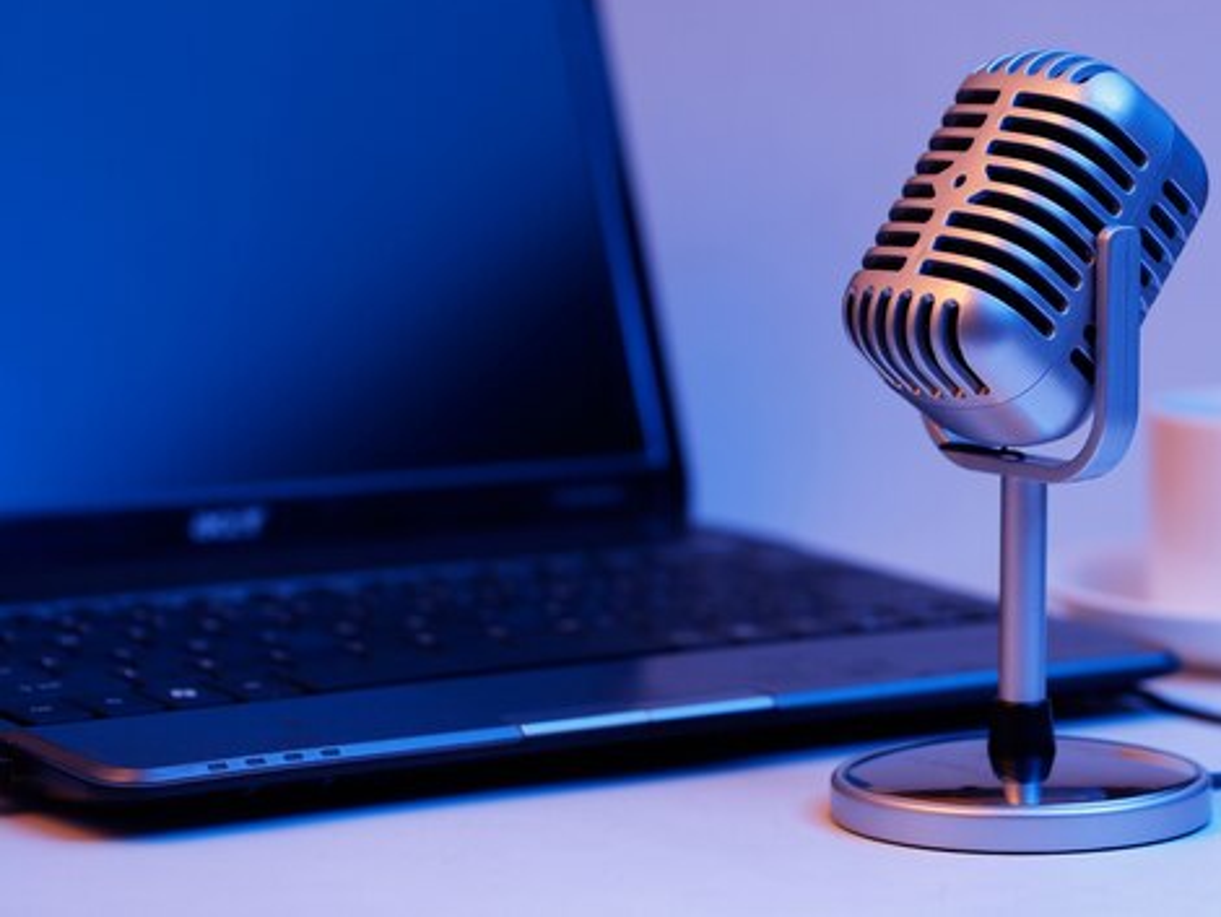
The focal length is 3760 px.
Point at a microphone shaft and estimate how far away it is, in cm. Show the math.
Location: (1022, 590)
Edge pixels: (1022, 479), (1024, 702)
Span in the image = sqrt((1024 - 1022)**2 + (702 - 479)**2) = 223 px
True span ~ 5.4 cm
Distance = focal length * true span / span in the image = 3760 * 5.4 / 223 = 91.0 cm
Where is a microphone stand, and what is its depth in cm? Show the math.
Location: (1024, 736)
Edge pixels: (998, 850), (1118, 227)
Span in the image = sqrt((1118 - 998)**2 + (850 - 227)**2) = 634 px
True span ~ 15.3 cm
Distance = focal length * true span / span in the image = 3760 * 15.3 / 634 = 90.7 cm
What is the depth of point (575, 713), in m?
0.945
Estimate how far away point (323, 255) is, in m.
1.217
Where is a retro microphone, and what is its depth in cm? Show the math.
Location: (1004, 388)
Edge pixels: (1011, 848), (1043, 53)
Span in the image = sqrt((1043 - 1011)**2 + (848 - 53)**2) = 796 px
True span ~ 18.5 cm
Distance = focal length * true span / span in the image = 3760 * 18.5 / 796 = 87.4 cm
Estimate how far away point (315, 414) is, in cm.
120.3
